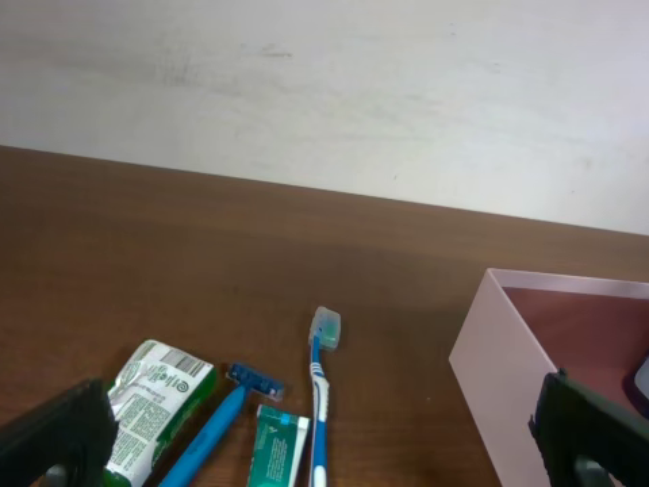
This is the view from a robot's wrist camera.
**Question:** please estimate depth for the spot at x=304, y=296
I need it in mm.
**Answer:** 408 mm.

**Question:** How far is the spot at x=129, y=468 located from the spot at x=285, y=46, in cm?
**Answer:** 47.9 cm.

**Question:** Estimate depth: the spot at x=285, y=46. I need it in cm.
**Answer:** 53.7 cm.

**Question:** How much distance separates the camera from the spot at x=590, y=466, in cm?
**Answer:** 7.9 cm.

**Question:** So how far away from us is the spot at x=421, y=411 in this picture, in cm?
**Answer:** 31.3 cm.

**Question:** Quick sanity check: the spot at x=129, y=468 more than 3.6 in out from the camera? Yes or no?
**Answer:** Yes.

